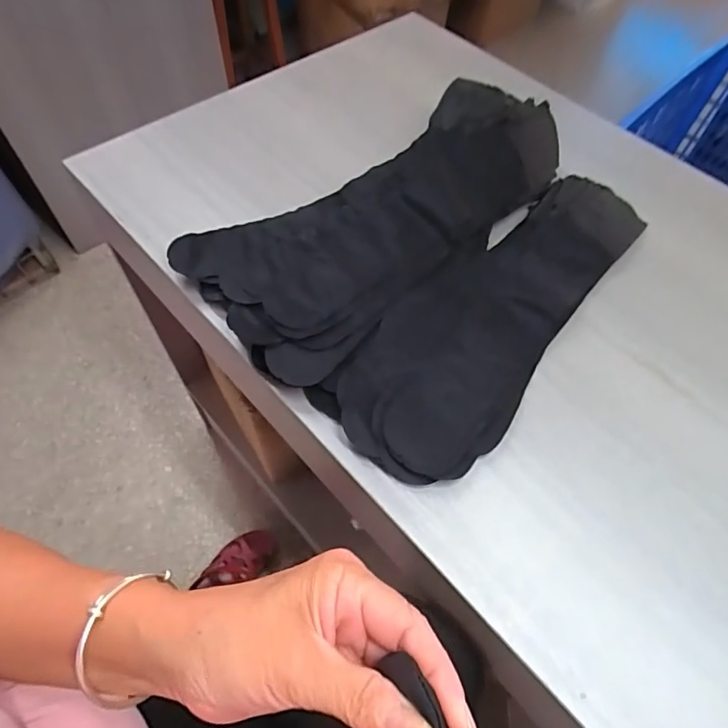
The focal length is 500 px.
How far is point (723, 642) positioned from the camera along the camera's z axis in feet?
1.213

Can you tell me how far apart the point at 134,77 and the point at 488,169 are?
1.135m

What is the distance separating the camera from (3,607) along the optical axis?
258mm

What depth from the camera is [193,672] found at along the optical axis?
0.211 meters

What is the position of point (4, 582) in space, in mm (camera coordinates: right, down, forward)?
(-190, 115, 266)

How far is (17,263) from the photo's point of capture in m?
1.286

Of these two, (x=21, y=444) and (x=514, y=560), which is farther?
(x=21, y=444)

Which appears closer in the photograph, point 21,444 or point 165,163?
point 165,163

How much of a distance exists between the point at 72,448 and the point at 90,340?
310 millimetres

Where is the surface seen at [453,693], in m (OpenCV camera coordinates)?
(0.036, 0.131, 0.201)

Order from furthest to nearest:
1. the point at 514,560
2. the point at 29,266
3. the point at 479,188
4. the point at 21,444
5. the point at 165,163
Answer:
the point at 29,266 → the point at 21,444 → the point at 165,163 → the point at 479,188 → the point at 514,560

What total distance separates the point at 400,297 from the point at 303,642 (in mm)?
333

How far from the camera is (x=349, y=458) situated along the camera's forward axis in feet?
1.420

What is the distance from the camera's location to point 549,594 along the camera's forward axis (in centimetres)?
38.4

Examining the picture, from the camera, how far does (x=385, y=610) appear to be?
0.729 feet

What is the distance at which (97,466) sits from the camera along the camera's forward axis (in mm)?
1115

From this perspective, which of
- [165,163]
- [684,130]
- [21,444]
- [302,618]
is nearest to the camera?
[302,618]

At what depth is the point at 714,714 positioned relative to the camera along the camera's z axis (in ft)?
1.131

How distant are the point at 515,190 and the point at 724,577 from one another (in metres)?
0.416

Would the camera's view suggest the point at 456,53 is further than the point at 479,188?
Yes

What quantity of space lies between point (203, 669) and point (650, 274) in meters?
0.545

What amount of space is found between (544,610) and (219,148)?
1.948ft

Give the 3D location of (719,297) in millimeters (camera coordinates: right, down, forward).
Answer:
(369, -69, 525)
